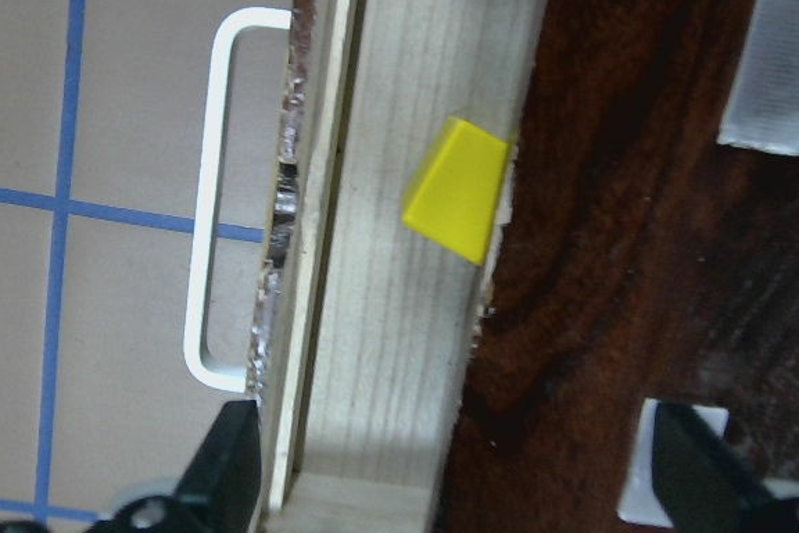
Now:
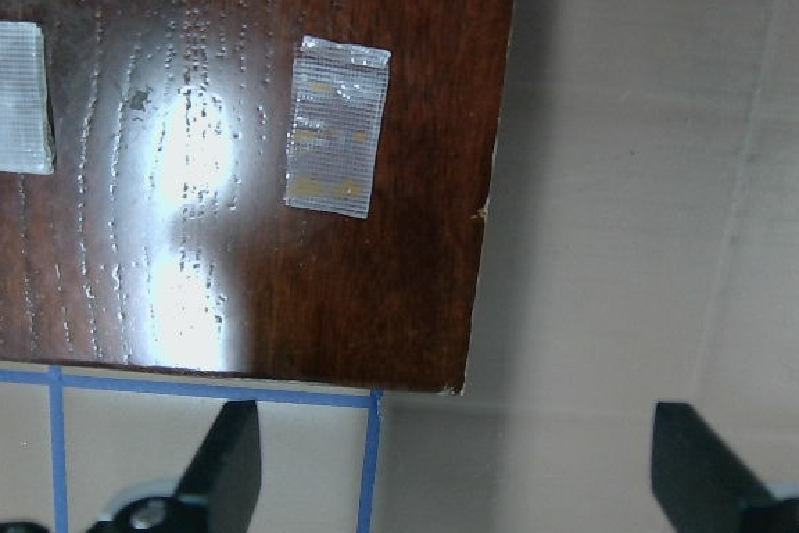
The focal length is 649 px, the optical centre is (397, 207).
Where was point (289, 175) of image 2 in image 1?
out of view
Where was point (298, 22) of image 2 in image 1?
out of view
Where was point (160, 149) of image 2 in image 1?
hidden
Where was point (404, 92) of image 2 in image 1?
out of view
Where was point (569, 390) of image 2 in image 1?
out of view
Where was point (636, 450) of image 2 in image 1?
out of view
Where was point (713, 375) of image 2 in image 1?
out of view
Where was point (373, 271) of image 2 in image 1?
out of view
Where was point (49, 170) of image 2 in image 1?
hidden
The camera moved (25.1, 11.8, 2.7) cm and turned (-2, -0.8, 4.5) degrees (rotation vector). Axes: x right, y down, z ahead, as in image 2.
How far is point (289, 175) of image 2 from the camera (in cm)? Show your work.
Same point in image 1: out of view, so can't triangulate
Estimated depth ~ 23.3 cm
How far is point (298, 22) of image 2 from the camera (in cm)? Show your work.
Same point in image 1: out of view, so can't triangulate
Estimated depth ~ 22.1 cm
